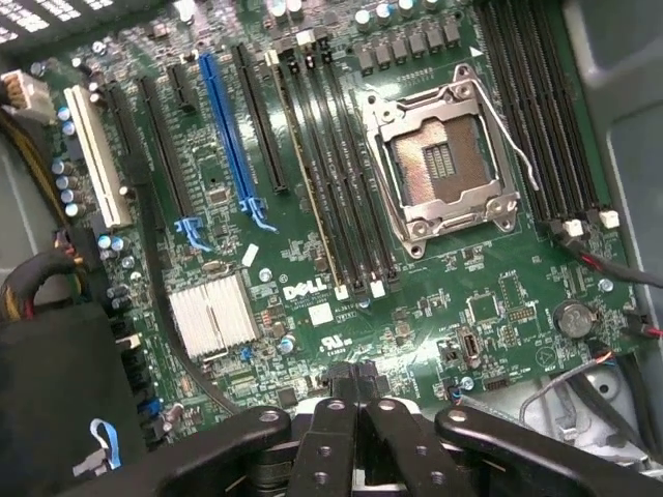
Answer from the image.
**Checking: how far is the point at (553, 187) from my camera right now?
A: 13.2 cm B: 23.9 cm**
B

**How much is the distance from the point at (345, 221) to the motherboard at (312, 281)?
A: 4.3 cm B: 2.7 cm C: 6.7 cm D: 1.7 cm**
A

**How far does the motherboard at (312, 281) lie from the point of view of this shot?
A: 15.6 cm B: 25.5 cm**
B

